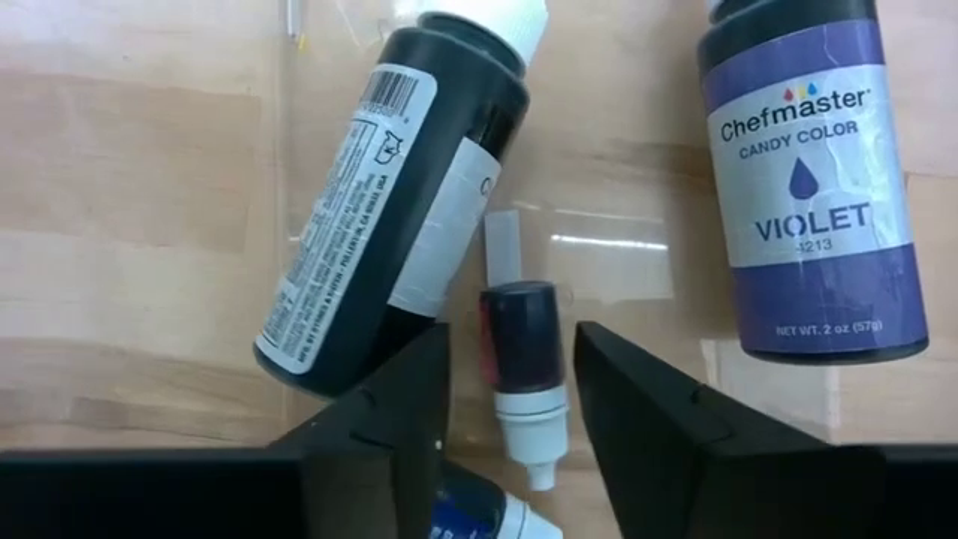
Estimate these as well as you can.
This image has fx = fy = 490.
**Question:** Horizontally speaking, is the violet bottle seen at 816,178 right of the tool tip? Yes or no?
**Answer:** Yes

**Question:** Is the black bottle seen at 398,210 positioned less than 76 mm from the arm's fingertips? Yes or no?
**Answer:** Yes

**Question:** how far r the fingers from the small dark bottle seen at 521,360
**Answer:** 0.2 cm

